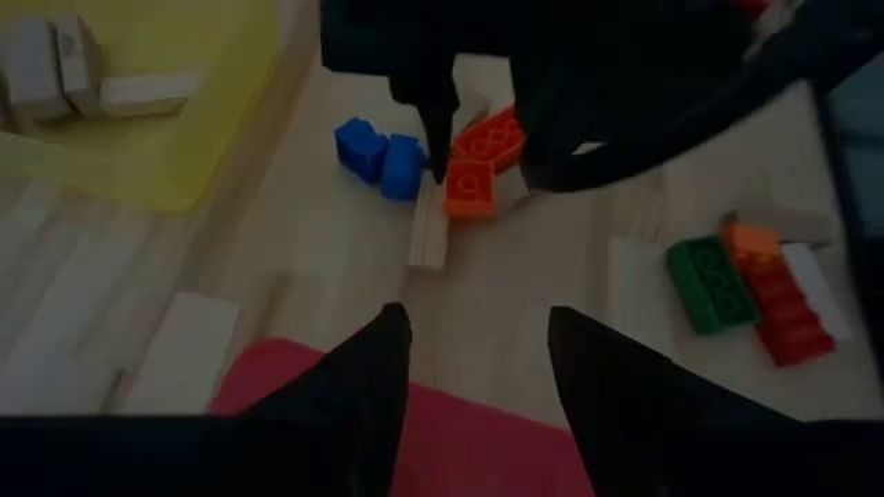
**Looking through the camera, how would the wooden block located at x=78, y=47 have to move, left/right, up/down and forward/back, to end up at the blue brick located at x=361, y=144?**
20 cm to the right; 7 cm down; 1 cm back

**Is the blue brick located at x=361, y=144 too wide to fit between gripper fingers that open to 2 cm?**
Yes

